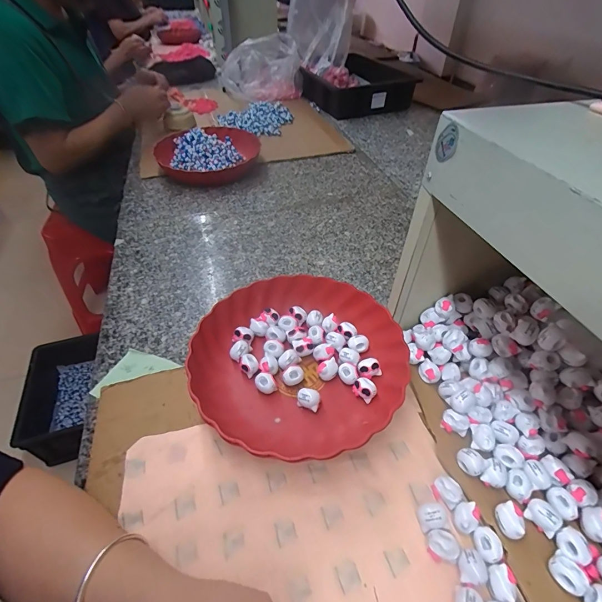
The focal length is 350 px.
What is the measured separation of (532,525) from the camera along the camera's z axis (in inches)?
11.69

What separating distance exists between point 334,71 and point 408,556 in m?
1.290

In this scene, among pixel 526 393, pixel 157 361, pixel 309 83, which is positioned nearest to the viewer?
pixel 526 393

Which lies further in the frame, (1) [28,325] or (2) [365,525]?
(1) [28,325]

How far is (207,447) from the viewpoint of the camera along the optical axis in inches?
14.15

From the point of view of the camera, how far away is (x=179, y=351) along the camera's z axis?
452 millimetres

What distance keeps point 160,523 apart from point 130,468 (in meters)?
0.063

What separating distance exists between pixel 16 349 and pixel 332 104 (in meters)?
1.398

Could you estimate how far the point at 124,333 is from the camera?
0.469 meters

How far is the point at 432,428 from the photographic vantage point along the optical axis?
0.363m

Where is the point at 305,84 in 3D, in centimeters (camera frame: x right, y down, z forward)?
(1.5, -67.4, 107.6)

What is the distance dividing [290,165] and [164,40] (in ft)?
4.325

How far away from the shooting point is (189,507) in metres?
0.320

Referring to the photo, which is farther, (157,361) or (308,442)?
(157,361)

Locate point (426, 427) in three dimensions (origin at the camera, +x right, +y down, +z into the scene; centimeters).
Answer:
(13.5, 13.7, 37.5)

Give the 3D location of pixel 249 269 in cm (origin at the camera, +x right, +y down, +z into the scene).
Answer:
(-8.5, -5.2, 57.0)

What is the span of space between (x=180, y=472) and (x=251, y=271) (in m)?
0.318

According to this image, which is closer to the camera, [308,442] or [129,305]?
[308,442]

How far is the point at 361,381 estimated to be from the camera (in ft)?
1.269

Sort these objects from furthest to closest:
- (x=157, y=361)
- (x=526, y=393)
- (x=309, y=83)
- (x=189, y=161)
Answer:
(x=309, y=83) > (x=189, y=161) > (x=157, y=361) > (x=526, y=393)

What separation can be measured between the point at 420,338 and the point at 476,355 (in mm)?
62

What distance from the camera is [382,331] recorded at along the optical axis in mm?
428

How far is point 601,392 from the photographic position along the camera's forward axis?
1.081 ft
